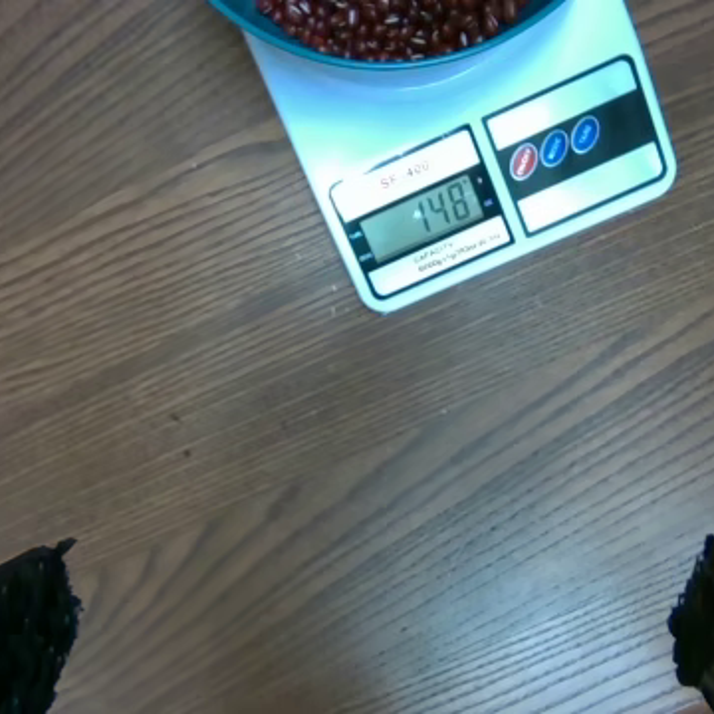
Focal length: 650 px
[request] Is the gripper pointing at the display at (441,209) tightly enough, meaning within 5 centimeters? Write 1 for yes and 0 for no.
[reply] 1
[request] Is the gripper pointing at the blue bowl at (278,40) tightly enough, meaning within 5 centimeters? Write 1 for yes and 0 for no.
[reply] 0
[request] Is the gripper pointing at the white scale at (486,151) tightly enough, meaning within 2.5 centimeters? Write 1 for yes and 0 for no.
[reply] 0
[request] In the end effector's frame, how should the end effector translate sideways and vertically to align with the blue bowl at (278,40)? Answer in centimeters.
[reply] left: 4.0 centimeters and up: 7.4 centimeters
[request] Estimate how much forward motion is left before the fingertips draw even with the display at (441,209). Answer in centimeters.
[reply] 21.8 centimeters
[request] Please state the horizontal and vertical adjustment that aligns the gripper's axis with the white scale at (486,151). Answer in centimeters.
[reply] right: 4.3 centimeters and up: 3.0 centimeters
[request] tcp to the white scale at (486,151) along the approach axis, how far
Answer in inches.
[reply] 8.8 inches
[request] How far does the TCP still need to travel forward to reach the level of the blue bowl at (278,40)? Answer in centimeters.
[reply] 18.9 centimeters
